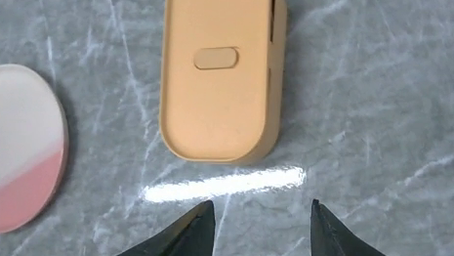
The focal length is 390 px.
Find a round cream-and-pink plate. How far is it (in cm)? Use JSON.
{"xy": [11, 136], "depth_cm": 47.1}
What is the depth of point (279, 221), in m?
0.369
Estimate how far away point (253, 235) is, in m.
0.376
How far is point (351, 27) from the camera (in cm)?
36.5
